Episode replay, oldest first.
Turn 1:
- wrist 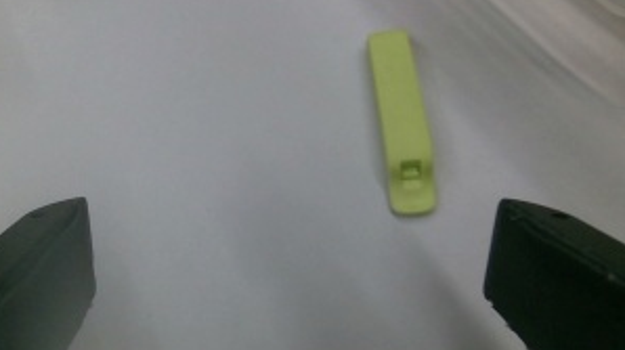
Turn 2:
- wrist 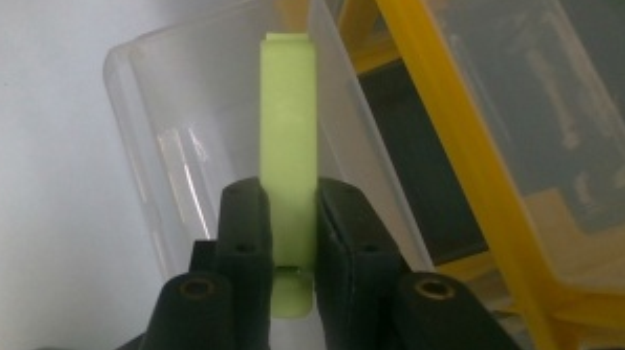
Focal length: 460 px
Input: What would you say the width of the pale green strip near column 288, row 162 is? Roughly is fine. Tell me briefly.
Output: Looks like 11 mm.
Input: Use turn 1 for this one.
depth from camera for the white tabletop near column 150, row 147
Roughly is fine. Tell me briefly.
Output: About 170 mm.
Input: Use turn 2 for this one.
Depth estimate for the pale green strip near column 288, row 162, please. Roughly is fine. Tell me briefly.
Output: About 86 mm from the camera.
